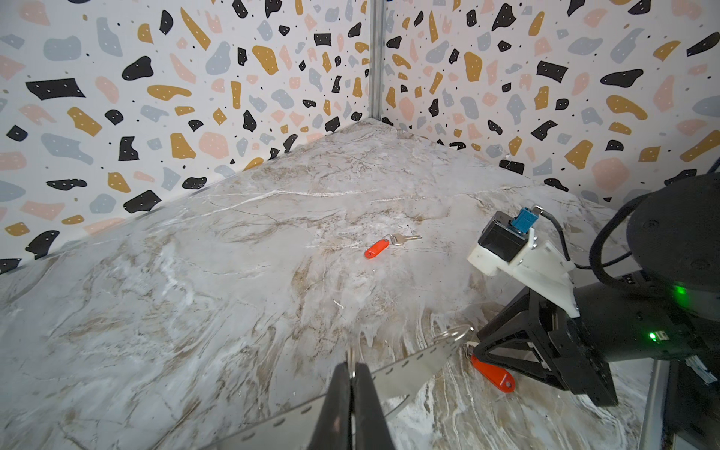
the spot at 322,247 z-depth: 417 millimeters
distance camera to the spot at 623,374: 279 millimeters
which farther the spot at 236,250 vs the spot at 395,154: The spot at 395,154
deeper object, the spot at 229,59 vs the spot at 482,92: The spot at 482,92
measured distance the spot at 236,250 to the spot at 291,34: 472 millimeters
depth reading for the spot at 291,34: 562 millimeters
